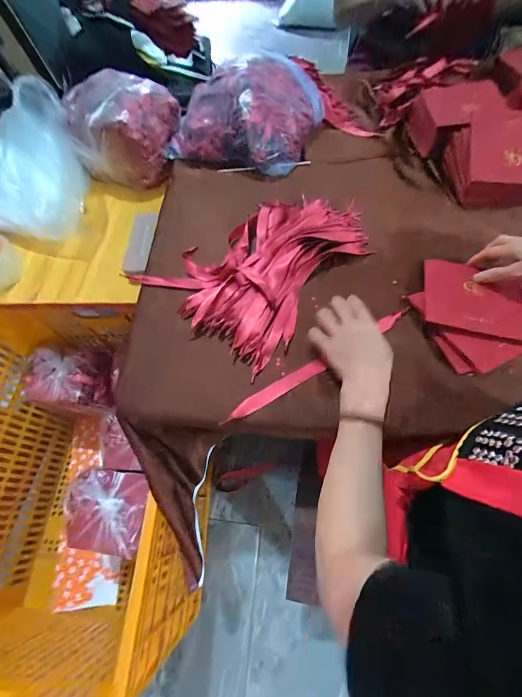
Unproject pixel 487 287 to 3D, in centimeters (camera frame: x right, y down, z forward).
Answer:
(33.7, -9.0, 44.9)

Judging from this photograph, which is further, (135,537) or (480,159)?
(480,159)

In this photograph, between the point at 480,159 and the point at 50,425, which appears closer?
the point at 480,159

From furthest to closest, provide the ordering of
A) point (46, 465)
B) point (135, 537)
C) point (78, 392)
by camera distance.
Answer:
point (46, 465)
point (78, 392)
point (135, 537)

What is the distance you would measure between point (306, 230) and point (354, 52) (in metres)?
1.151

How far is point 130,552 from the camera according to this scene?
555 mm

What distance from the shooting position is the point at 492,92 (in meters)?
0.701

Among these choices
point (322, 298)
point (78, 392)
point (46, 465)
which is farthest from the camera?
point (46, 465)

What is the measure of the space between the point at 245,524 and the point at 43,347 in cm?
72.0

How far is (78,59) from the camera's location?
109.8cm

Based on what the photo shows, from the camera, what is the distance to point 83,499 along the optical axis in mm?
609

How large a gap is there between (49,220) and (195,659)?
1.019 metres

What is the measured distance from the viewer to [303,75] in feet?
2.126

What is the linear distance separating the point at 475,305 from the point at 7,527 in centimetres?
107.6

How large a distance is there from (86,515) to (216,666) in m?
0.483

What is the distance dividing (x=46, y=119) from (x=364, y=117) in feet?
2.347

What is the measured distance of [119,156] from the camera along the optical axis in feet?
2.147

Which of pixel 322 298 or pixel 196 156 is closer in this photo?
pixel 322 298

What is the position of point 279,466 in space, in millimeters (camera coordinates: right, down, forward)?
(55, 347, 888)

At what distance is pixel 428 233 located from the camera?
1.770ft

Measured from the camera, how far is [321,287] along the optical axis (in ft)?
1.610

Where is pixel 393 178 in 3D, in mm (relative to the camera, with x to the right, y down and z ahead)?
(336, -428, 763)

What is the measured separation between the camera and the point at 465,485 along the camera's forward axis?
7.71 inches
